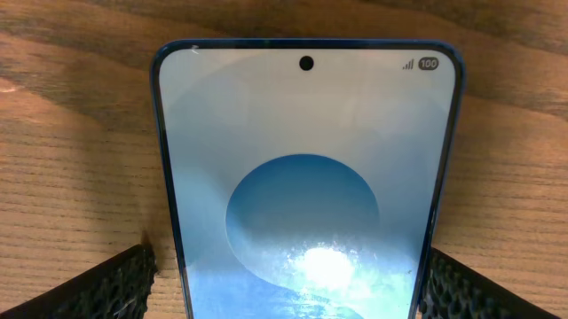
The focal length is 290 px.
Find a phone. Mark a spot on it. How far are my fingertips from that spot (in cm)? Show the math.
Where the fingertips would meet: at (283, 261), depth ≈ 9.5 cm
Phone: at (306, 123), depth ≈ 7.8 cm
Ahead = object depth - fingertip depth = 7.8 - 9.5 = -1.7 cm
Right of the fingertips ≈ 0.6 cm
Down from the fingertips ≈ -4.3 cm
Distance = sqrt(ahead^2 + right^2 + down^2) = sqrt((-1.7)^2 + 0.6^2 + (-4.3)^2) = 4.7 cm
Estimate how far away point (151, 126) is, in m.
0.083
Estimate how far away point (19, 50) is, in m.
0.076
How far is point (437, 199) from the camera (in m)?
0.088
